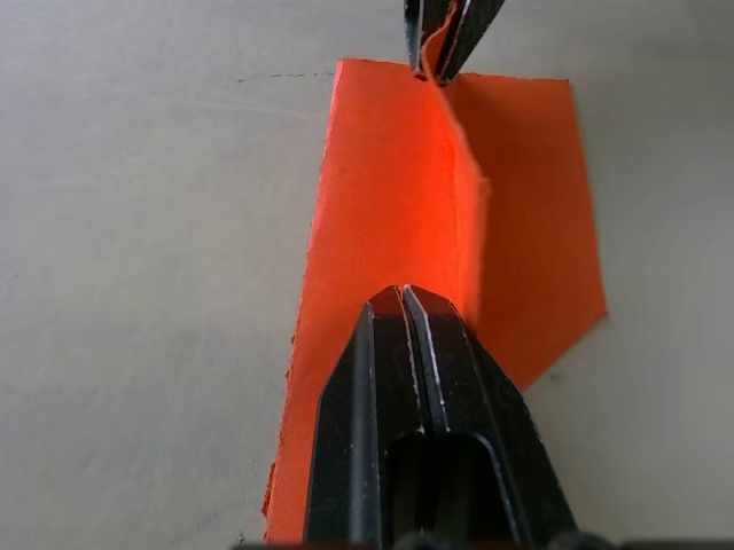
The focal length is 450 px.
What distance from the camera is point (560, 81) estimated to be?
0.138 metres

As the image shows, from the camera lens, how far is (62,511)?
3.39 inches

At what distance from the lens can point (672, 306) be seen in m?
0.105

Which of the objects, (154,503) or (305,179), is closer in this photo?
(154,503)

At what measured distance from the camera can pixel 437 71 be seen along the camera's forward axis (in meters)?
0.113

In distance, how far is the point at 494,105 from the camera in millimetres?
131

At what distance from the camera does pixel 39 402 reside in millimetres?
96

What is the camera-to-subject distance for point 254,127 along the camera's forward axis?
0.437 feet

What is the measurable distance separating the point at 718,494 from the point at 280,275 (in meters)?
0.101

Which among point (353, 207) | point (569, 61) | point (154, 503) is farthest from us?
point (569, 61)

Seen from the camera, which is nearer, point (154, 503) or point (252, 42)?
point (154, 503)

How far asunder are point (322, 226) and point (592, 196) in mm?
73

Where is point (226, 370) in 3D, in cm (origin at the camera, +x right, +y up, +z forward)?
(-3.1, -2.1, 9.9)

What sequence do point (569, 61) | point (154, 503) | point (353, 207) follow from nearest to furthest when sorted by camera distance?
point (154, 503)
point (353, 207)
point (569, 61)

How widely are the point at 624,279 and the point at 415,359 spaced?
0.227ft

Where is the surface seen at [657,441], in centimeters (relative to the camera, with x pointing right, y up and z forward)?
(5.9, -3.4, 9.0)

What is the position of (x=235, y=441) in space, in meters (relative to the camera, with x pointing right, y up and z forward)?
(-0.027, -0.035, 0.092)

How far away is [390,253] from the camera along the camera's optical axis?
0.107m

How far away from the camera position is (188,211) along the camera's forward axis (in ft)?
0.391

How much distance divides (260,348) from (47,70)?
12.3cm

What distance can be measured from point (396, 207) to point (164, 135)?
7.4cm

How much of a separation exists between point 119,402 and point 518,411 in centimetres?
8.1

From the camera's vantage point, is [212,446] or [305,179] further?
[305,179]
